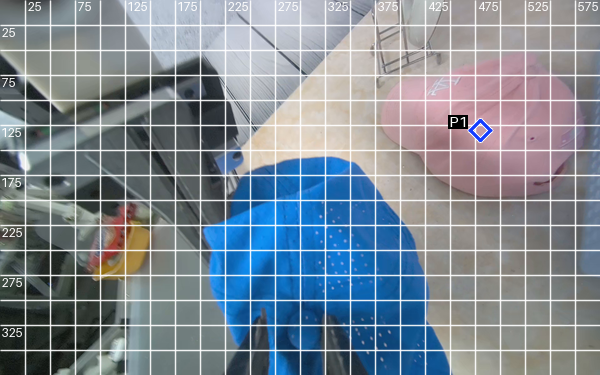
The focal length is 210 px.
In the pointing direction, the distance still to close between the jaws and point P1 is 21.2 centimeters.
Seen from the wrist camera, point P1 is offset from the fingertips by 23.0 centimeters right.
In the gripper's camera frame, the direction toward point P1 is up.
